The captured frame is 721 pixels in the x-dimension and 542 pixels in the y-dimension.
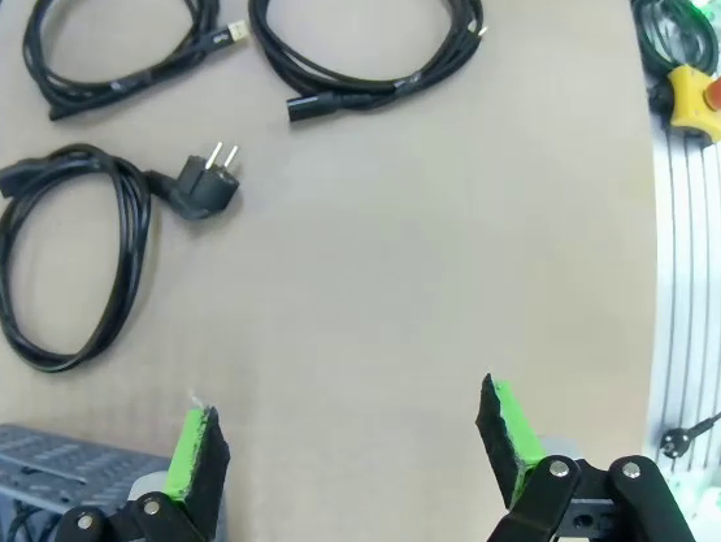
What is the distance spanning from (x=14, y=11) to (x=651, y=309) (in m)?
0.62

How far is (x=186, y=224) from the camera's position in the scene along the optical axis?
0.986 ft

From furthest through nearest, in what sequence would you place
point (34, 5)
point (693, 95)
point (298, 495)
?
point (693, 95) → point (34, 5) → point (298, 495)

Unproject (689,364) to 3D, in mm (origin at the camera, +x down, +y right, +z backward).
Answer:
(102, 376, -439)

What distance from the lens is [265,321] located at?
0.968 feet

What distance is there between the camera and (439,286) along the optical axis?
0.30m

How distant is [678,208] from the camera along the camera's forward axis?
1.530ft

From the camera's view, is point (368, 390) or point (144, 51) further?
point (144, 51)

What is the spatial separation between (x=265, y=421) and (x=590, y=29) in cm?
41.5

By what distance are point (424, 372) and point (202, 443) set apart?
0.20 metres

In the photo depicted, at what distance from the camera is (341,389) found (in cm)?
29.2

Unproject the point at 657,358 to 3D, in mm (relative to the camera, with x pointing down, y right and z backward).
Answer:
(91, 326, -439)

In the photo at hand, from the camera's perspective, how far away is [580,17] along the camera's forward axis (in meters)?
0.35

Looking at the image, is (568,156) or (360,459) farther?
(568,156)

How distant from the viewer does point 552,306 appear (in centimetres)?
30.7

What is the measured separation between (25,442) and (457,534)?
298mm

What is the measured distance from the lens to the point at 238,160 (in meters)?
0.31

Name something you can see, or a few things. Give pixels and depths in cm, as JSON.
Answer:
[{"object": "plug", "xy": [204, 195], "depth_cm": 27.9}]
